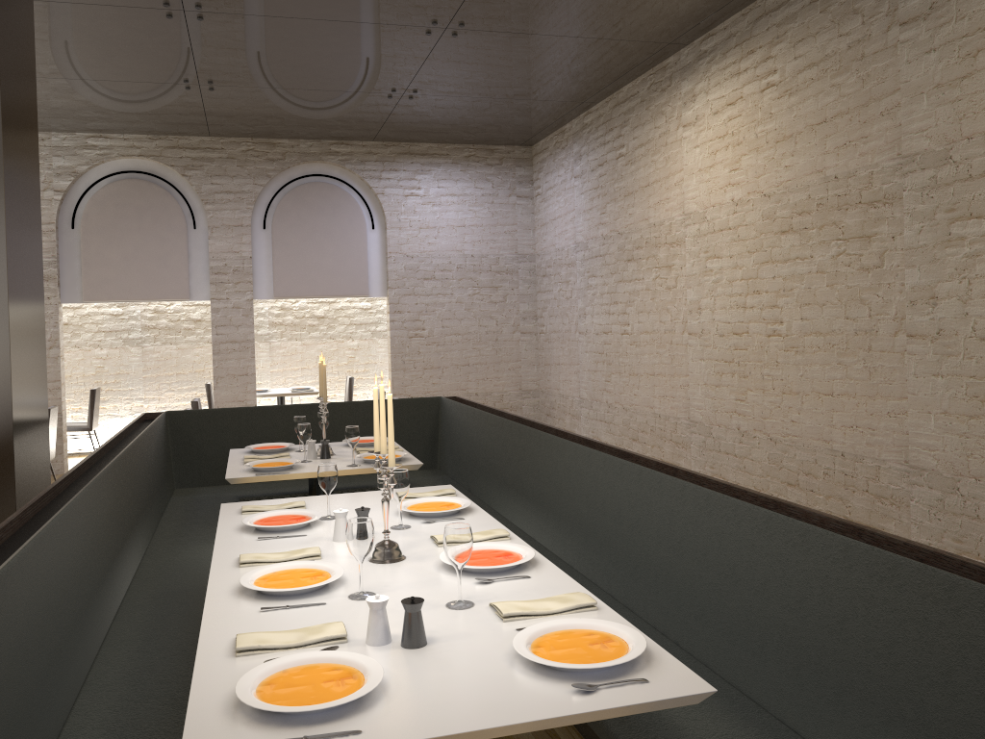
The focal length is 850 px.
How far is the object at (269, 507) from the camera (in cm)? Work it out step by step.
Edge pixels: (241, 509), (305, 503)
Real size ≈ 28.7 cm
Size in the image = √((305 - 241)² + (509 - 503)²) = 64 px
Depth = focal length · real size / size in the image = 850 · 28.7 / 64 = 381.2 cm
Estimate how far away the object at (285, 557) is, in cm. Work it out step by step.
Edge pixels: (238, 561), (321, 552)
Real size ≈ 29.1 cm
Size in the image = √((321 - 238)² + (561 - 552)²) = 83 px
Depth = focal length · real size / size in the image = 850 · 29.1 / 83 = 298.0 cm
